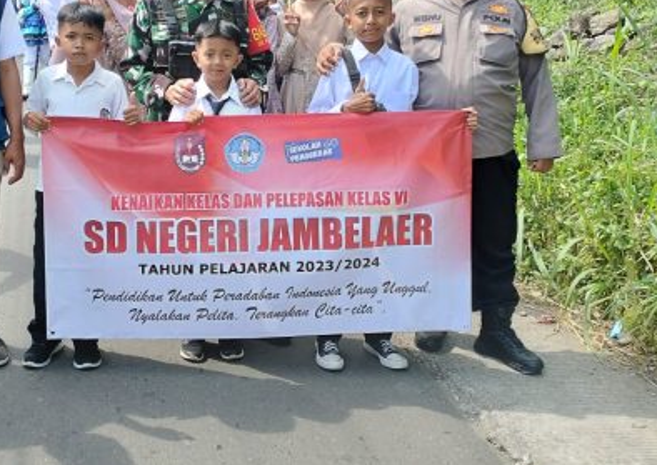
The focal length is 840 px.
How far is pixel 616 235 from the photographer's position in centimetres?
446

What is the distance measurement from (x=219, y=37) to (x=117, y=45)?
7.09 feet

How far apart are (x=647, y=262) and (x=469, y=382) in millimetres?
1101

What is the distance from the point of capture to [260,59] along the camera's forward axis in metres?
4.04

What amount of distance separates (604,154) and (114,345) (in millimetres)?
3006

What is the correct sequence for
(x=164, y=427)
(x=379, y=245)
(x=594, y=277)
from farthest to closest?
1. (x=594, y=277)
2. (x=379, y=245)
3. (x=164, y=427)

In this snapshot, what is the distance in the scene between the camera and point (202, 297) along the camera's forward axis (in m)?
3.70

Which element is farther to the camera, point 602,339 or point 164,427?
point 602,339

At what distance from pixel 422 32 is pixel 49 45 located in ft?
20.3

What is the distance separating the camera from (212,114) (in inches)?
146

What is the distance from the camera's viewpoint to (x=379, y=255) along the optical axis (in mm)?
3814

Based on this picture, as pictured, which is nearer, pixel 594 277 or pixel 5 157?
pixel 5 157

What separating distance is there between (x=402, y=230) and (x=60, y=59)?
72.5 inches

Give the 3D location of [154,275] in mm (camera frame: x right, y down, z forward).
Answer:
(-765, 191, 3649)

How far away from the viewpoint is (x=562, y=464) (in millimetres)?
3208

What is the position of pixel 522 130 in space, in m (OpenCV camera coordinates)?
(1.31, -0.70, 5.91)

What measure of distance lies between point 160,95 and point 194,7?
45cm

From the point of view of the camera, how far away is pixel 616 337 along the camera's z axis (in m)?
4.29

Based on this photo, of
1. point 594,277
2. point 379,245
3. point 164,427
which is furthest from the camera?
point 594,277

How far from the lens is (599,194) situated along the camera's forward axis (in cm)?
473

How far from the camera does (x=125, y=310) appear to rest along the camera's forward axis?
3656mm

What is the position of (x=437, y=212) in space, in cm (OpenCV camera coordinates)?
(48, -10, 385)
